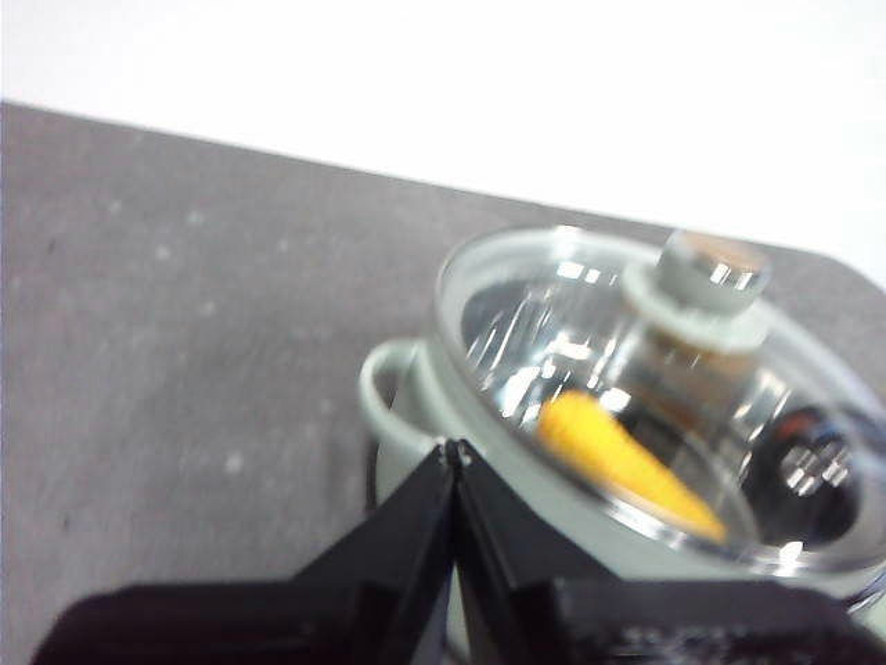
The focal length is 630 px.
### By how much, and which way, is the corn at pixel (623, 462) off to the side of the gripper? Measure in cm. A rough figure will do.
Right by 9 cm.

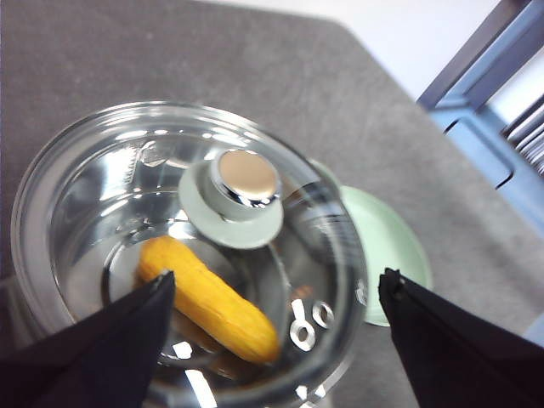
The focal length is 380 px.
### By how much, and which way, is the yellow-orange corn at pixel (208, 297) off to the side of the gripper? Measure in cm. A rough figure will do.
Left by 5 cm.

